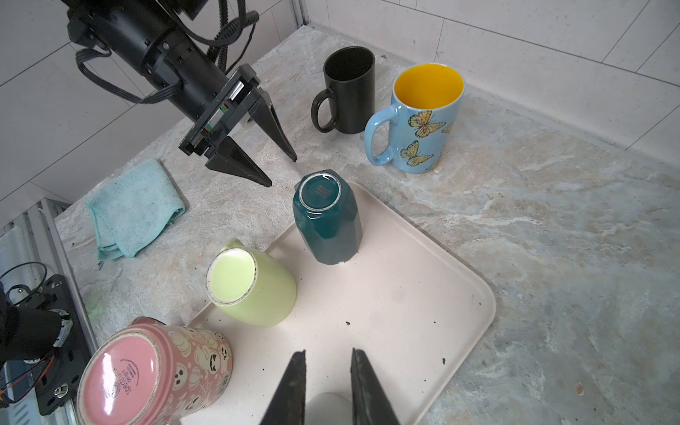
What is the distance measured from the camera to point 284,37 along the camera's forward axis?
26.40 inches

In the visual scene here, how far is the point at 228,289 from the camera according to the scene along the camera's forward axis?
241 millimetres

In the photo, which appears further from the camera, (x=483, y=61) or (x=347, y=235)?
(x=483, y=61)

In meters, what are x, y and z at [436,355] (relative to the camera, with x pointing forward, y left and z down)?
(0.274, -0.126, 0.136)

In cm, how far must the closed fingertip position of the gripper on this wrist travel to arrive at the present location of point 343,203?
17.6

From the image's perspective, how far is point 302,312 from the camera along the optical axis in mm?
321

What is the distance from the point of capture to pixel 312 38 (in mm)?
592

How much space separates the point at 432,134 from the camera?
30.9cm

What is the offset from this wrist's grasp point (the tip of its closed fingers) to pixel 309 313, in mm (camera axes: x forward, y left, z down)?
(225, 24, 55)

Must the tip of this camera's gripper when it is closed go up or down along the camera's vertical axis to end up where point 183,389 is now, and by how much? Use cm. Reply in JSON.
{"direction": "down", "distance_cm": 8.9}

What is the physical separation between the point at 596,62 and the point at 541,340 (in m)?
0.359

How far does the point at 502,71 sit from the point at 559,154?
16.7cm

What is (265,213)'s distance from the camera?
0.400m

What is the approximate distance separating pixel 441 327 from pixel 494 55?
0.430 metres

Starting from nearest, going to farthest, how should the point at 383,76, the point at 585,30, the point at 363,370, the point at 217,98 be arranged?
the point at 363,370, the point at 217,98, the point at 585,30, the point at 383,76

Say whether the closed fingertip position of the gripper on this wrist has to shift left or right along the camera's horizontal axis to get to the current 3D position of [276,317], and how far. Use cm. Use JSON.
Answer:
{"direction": "left", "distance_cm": 6.3}

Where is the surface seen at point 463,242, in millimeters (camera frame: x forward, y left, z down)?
(325, -185, 18)

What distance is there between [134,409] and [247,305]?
113 mm

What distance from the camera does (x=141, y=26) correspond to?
0.203 m

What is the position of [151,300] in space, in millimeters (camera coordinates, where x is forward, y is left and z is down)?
(370, 274, 102)

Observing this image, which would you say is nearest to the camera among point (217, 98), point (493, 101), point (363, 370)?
point (363, 370)

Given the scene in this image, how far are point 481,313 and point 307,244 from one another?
224 millimetres

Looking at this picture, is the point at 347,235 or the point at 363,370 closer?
the point at 363,370

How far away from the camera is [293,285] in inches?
12.79

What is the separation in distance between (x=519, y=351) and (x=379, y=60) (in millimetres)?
539

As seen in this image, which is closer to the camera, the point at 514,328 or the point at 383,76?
the point at 514,328

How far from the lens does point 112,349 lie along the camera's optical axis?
216 millimetres
